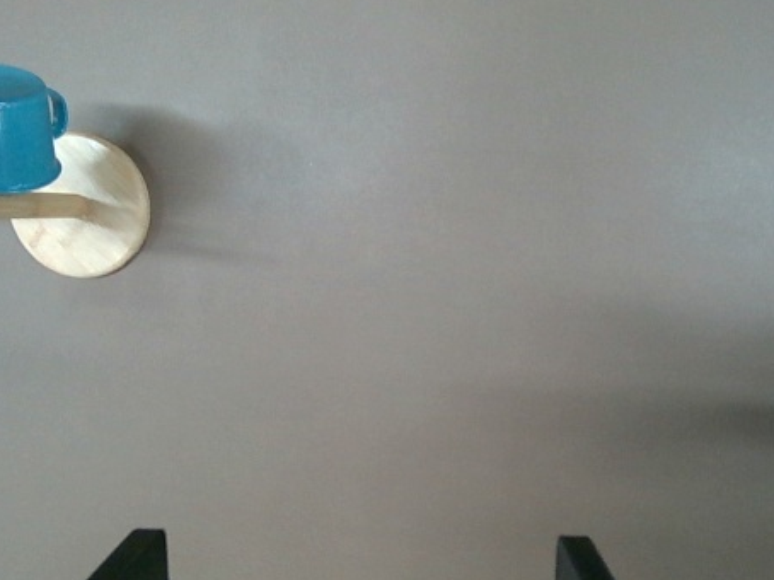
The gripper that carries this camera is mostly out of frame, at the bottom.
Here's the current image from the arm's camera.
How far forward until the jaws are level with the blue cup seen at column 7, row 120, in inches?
11.6

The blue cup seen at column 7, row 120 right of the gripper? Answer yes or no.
no

